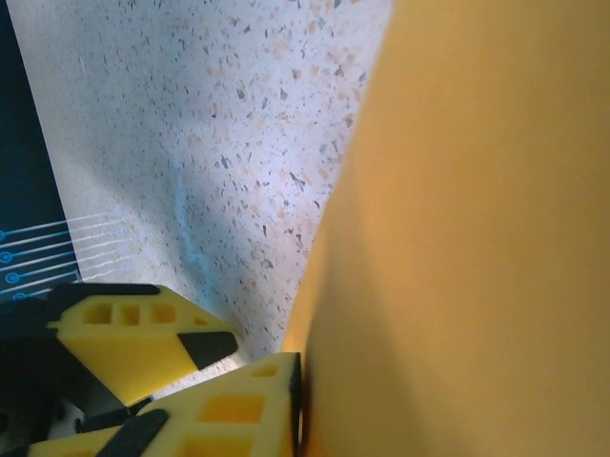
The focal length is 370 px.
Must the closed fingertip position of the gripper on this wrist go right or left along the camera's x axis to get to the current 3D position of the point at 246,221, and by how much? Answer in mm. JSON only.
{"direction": "left", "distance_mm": 22}

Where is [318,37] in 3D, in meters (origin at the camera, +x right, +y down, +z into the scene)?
(0.003, -0.043, 0.082)

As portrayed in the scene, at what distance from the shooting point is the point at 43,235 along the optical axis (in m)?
0.590

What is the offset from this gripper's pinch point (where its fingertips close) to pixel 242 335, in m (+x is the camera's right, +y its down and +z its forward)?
(-0.028, 0.009, 0.063)

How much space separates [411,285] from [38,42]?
44.8 centimetres

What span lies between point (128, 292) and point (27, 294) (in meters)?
0.600

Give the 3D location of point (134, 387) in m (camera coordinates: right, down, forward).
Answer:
(-0.073, 0.065, 0.156)

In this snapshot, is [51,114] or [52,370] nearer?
[52,370]

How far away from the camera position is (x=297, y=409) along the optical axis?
85mm

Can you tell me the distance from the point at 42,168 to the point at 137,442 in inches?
25.06

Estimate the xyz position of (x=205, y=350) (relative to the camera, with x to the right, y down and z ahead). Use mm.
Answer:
(-41, 48, 152)

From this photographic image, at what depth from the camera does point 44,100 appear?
16.88 inches

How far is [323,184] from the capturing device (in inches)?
3.68

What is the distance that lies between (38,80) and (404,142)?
0.511m

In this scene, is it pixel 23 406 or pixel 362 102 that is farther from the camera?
pixel 23 406

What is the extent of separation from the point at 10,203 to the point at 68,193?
0.162m

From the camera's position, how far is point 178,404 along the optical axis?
0.065 m

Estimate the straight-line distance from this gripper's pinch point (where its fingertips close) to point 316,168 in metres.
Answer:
0.051

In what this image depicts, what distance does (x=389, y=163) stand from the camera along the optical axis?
0.071 meters

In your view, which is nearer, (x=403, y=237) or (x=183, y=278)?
(x=403, y=237)

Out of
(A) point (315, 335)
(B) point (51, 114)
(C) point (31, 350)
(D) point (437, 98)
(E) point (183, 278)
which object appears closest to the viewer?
(D) point (437, 98)

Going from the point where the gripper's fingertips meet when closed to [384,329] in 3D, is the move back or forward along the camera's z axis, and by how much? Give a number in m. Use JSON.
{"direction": "back", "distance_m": 0.021}

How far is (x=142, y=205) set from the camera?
22.2cm

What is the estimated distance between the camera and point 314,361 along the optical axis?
0.092 m

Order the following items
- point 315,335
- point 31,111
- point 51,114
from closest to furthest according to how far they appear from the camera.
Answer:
point 315,335, point 51,114, point 31,111

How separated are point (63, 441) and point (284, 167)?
0.333ft

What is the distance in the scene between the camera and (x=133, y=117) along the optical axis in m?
0.195
